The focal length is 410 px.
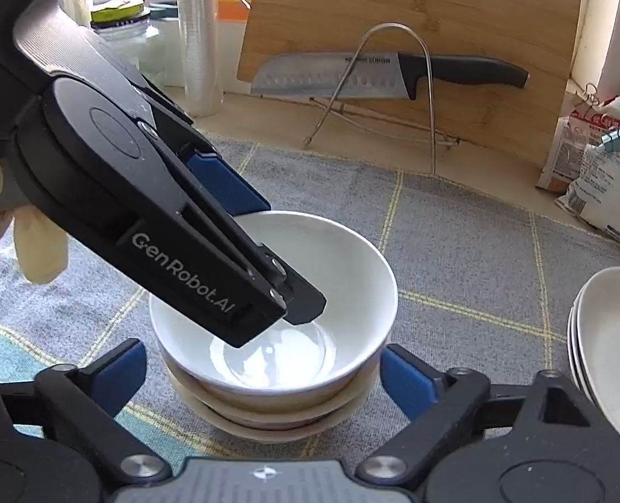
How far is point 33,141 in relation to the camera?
0.070 metres

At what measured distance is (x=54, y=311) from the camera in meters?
0.261

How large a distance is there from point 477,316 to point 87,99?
0.954ft

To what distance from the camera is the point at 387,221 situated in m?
0.366

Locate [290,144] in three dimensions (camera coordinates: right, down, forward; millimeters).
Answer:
(-20, -119, 450)

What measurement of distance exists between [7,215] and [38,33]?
7.7cm

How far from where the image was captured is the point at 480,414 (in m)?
0.083

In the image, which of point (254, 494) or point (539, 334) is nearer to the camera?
point (254, 494)

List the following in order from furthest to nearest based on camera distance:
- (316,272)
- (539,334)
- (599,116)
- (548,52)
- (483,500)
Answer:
(599,116) → (548,52) → (539,334) → (316,272) → (483,500)

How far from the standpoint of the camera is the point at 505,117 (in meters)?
0.368

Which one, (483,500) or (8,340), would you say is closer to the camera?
(483,500)

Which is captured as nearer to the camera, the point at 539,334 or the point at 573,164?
the point at 539,334

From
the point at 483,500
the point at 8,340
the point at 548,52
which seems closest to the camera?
the point at 483,500

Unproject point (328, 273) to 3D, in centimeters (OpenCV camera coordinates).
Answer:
(0.9, 1.1, 19.7)

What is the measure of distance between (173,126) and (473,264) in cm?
26.7

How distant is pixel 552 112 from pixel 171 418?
1.400 feet

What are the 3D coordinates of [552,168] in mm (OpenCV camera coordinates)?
(287, -95, 415)

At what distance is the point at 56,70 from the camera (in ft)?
0.255

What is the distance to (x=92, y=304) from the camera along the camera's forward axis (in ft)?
0.890

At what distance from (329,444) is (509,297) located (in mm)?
192

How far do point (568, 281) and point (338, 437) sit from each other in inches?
10.15

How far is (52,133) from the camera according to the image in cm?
7.0

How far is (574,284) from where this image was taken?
0.326 metres
